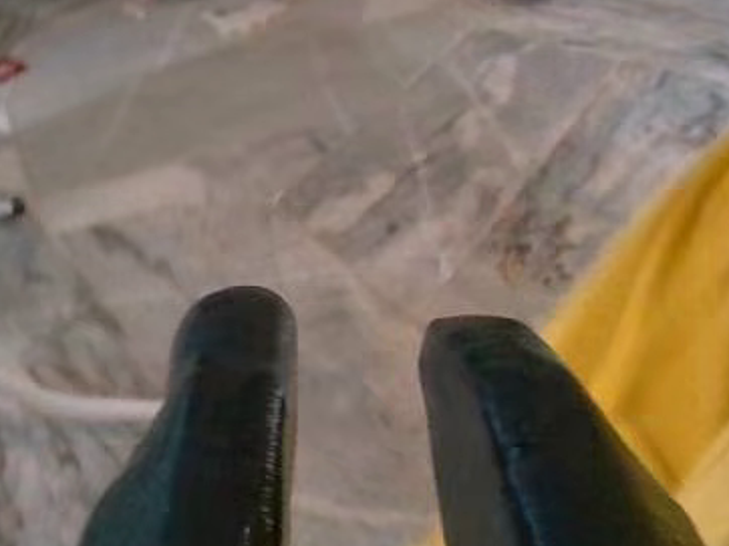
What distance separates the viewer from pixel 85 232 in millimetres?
1185

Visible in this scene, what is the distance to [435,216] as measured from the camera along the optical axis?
49.00 inches

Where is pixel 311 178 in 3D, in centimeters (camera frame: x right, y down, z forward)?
(-8.6, -15.1, 130.2)

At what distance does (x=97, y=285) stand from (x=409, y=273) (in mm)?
433

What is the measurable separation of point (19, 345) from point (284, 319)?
1023mm

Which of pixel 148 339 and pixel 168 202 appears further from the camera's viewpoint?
pixel 168 202

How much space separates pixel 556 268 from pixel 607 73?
0.597 metres

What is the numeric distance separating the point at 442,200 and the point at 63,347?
1.974 ft

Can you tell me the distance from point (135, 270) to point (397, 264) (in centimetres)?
36.8

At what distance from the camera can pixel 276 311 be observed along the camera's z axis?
9.3cm

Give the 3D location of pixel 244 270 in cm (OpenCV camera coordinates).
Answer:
(-16.9, -0.3, 113.8)

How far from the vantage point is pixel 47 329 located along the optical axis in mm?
1038

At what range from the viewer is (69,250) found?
1153 mm

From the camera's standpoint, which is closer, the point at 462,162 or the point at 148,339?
the point at 148,339

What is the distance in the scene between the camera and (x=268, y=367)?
0.260 ft

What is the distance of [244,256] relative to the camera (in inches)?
45.65

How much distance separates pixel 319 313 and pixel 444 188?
1.116 feet

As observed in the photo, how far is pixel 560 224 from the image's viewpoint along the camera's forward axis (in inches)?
49.04

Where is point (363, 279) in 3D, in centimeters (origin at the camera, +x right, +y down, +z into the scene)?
(-0.3, 0.9, 113.4)

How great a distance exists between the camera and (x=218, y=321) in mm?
89
